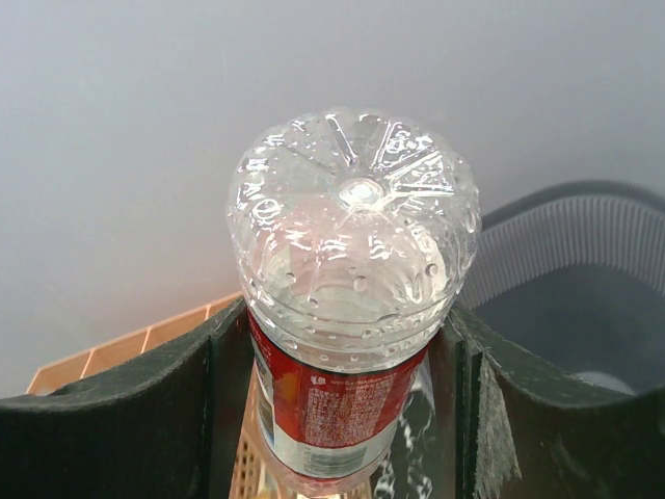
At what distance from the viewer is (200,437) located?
0.278 ft

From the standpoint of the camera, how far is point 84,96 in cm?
43.4

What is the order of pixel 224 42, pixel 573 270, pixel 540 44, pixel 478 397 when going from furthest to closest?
pixel 573 270 → pixel 224 42 → pixel 540 44 → pixel 478 397

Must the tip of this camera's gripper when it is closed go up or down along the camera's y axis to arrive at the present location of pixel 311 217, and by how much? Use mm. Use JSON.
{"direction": "up", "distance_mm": 25}

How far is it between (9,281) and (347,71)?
0.510 m

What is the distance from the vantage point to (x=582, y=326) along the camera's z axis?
48.6cm

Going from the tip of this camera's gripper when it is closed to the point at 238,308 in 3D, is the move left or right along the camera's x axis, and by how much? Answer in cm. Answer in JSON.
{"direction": "left", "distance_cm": 3.0}

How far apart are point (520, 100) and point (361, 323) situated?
0.378 metres

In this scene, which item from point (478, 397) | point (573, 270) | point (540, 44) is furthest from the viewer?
point (573, 270)

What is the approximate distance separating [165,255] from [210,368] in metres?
0.497

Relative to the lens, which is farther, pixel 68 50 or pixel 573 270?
pixel 573 270

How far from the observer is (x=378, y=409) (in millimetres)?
119

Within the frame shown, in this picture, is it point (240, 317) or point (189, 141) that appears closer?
point (240, 317)

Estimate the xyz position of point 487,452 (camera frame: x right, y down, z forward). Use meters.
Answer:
(0.025, 0.033, 0.070)

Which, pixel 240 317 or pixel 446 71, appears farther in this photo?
pixel 446 71

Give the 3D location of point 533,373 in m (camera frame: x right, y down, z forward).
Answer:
(0.037, 0.023, 0.080)

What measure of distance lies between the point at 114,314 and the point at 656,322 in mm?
647

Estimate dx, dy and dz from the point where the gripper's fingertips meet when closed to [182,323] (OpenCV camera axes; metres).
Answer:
(-0.182, 0.070, 0.404)

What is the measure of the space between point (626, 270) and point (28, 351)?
2.601ft

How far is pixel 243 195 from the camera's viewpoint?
102mm

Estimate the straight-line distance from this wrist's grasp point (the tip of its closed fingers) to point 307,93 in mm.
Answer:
315

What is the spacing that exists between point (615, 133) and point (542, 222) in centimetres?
10.7

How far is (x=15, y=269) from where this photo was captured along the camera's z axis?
59.2 centimetres

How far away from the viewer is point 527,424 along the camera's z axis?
0.054m

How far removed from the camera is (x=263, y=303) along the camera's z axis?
9.9 centimetres

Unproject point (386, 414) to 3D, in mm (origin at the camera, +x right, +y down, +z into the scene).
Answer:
(15, 46, 124)

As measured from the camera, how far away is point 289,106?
1.407ft
